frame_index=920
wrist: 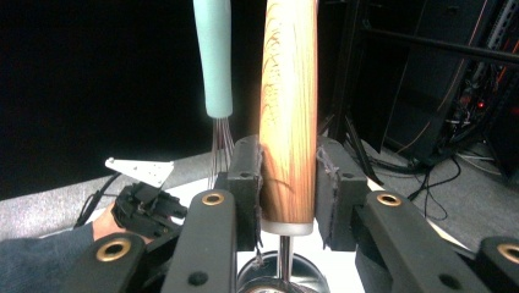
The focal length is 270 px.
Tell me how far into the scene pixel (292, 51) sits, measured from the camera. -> Estimated at 111mm.
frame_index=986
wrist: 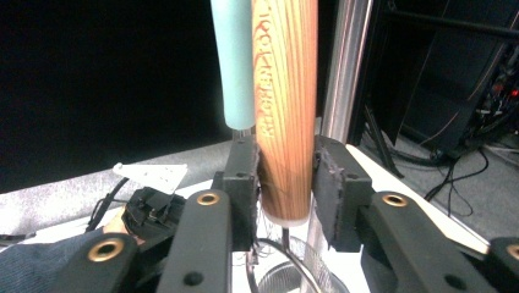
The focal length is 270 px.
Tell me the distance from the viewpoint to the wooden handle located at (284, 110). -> Depth: 91mm.
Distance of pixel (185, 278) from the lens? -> Maybe 48mm.
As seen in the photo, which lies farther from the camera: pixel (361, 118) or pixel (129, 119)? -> It's pixel (361, 118).
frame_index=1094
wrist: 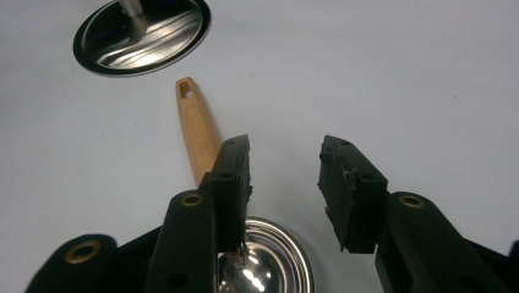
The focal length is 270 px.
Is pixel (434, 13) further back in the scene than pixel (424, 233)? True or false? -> true
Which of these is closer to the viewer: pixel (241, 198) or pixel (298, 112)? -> pixel (241, 198)
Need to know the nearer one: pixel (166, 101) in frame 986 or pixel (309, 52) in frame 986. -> Pixel (309, 52) in frame 986 sits closer.
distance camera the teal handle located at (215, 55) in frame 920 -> Depth: 182mm.
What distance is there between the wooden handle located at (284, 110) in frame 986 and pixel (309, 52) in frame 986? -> It's about 20mm.
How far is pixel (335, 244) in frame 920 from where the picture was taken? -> Maybe 80mm.
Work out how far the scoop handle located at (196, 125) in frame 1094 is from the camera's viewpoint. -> Looks like 190mm.
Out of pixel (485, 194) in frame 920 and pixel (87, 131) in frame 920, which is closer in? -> Pixel (87, 131) in frame 920 is closer.
